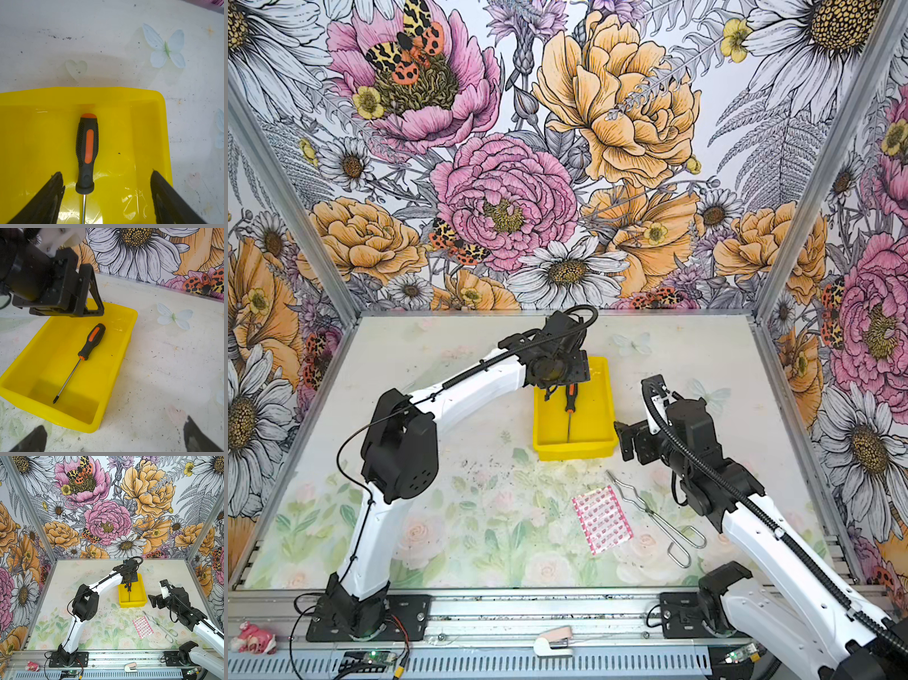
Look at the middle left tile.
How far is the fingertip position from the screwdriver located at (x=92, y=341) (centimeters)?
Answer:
24.1
